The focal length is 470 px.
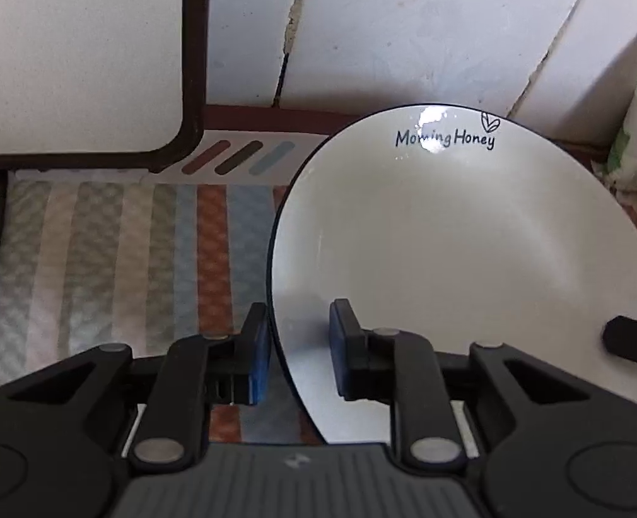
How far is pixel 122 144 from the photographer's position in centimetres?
18.0

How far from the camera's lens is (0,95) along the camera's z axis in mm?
146

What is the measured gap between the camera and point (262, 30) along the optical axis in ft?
0.655

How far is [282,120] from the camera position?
9.09 inches

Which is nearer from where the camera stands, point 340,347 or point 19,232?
point 340,347

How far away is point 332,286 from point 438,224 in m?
0.068

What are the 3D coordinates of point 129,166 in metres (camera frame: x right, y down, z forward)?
(-0.082, -0.039, 0.190)

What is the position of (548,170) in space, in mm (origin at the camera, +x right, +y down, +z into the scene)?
(124, -44, 228)

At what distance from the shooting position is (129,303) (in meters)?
0.169

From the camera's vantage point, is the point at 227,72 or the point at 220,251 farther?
the point at 227,72

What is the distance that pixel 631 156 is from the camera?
26.4cm

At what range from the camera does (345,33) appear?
0.208m

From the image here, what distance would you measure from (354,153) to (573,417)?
151 mm

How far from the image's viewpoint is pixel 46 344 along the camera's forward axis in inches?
6.00

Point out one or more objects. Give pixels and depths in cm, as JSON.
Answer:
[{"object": "worktop", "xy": [87, 245], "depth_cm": 17.5}]

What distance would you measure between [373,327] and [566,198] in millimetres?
131

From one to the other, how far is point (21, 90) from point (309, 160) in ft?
0.390
